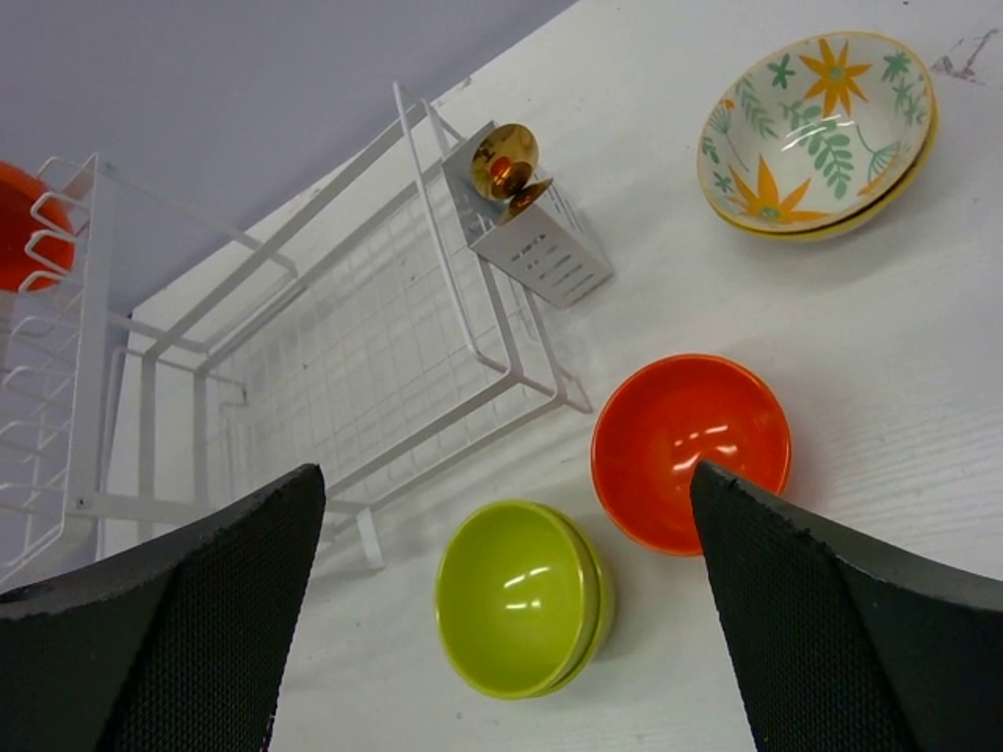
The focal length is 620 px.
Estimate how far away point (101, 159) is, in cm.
46.4
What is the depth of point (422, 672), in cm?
45.8
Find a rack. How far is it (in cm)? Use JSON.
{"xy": [364, 348], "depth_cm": 60.1}
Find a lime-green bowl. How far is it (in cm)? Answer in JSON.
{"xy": [517, 588], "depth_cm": 40.2}
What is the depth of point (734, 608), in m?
0.121
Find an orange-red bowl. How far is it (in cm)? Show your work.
Pixel: (684, 411)
Edges: (605, 510), (766, 387)
Span in pixels = √((766 − 605)² + (510 − 387)²) = 203 px
Physical span ≈ 11.0 cm
Depth = focal length × physical span / span in pixels = 620 × 11.0 / 203 = 33.6 cm
